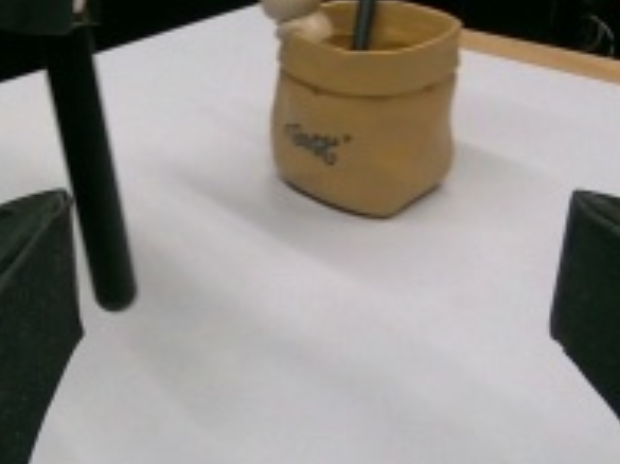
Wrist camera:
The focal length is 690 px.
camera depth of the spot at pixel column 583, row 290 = 10 cm
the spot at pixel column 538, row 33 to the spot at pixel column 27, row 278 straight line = 163 cm
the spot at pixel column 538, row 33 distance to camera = 155 cm
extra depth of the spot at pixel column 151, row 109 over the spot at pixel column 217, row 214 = 10 cm
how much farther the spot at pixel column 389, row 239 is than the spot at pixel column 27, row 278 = 21 cm
